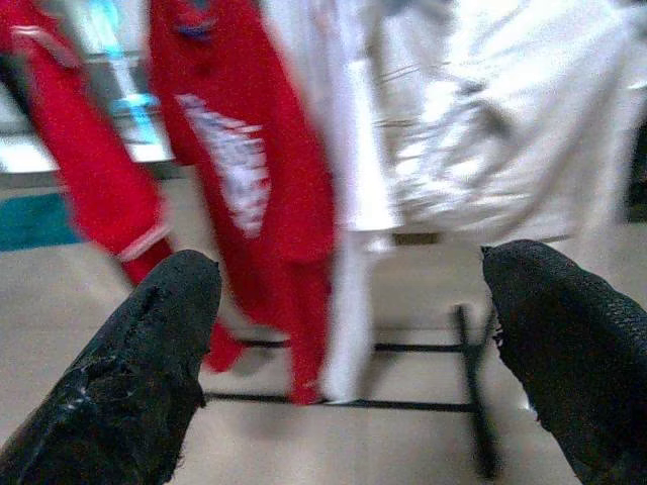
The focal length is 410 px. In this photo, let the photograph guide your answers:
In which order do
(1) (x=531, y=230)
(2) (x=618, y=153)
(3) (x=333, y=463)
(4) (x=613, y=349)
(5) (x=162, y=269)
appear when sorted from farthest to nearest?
(3) (x=333, y=463)
(1) (x=531, y=230)
(2) (x=618, y=153)
(5) (x=162, y=269)
(4) (x=613, y=349)

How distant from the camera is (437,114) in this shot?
40.0 centimetres

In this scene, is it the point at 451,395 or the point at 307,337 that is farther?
the point at 451,395

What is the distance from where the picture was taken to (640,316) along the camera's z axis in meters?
0.065

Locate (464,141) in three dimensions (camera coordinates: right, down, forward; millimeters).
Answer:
(145, -99, 422)

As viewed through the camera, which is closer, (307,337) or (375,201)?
(375,201)

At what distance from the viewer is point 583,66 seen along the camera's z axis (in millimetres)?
351

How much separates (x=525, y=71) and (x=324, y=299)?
376mm

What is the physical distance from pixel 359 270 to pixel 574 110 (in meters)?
0.292

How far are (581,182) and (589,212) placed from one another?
3.4cm

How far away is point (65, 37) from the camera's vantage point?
1.341 ft

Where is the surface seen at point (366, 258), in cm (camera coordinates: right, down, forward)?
(5.2, 2.7, 51.5)

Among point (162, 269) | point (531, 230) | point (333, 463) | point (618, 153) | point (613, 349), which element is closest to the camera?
point (613, 349)

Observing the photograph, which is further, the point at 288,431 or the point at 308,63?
the point at 288,431

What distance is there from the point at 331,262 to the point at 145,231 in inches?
9.17

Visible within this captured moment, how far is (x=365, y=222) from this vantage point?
16.79 inches

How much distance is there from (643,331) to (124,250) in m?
0.487

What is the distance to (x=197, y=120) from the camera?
1.894 feet

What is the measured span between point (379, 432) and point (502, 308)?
2.791 ft

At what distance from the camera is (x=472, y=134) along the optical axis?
41.8cm

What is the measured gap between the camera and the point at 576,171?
42.3cm

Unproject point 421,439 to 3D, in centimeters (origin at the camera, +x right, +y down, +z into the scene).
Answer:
(19.7, 41.6, 83.1)

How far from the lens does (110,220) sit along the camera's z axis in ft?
1.474
